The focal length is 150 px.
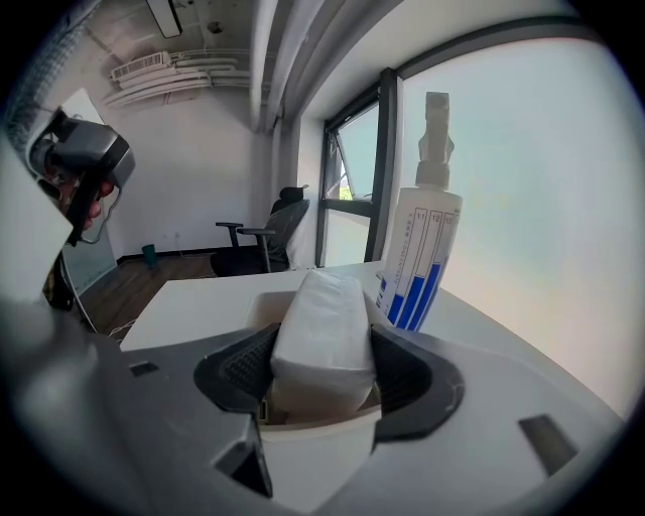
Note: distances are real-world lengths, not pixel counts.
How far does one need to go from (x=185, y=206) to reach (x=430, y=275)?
112.29 inches

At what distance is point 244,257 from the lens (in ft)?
3.666

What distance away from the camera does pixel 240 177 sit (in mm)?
1975

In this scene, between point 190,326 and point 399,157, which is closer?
point 190,326

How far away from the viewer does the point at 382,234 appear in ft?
2.775

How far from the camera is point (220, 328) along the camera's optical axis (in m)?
0.190

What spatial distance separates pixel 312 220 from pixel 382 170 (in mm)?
997

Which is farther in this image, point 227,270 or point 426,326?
point 227,270

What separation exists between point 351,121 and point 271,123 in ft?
3.875

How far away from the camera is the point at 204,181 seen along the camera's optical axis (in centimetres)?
178.6

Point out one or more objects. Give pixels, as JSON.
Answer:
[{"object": "packet", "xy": [323, 313]}]

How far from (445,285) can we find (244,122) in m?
2.900

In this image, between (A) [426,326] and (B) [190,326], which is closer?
(B) [190,326]

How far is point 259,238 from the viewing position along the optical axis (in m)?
0.904

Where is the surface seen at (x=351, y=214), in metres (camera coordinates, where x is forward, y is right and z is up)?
(1.207, 0.222, 0.332)

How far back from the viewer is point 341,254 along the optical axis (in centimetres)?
144.9

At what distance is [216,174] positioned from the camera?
1821 mm

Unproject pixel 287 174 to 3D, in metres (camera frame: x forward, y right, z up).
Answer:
(1.875, -0.483, 1.071)
